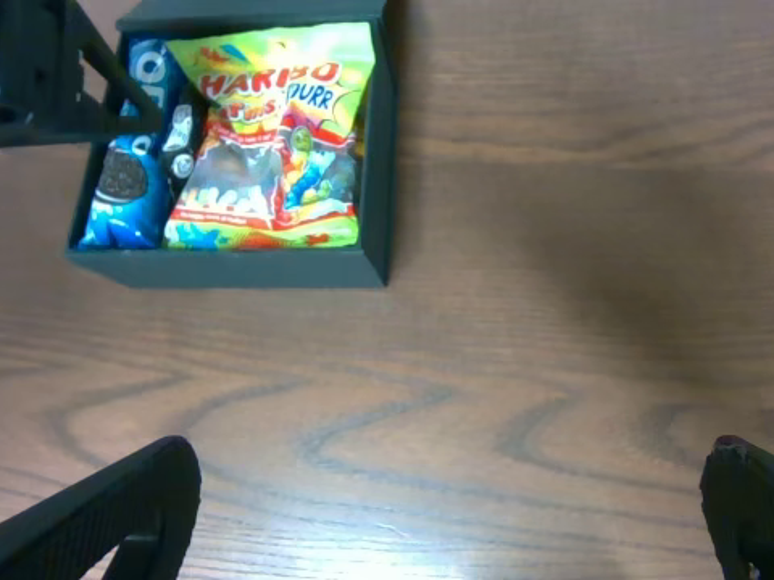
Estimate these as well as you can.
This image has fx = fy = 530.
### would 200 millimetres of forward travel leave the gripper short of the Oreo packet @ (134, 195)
yep

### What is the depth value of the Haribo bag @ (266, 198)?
330 millimetres

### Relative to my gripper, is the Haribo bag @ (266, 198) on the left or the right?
left

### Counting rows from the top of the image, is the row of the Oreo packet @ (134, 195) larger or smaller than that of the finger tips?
smaller

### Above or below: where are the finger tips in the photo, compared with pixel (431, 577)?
above

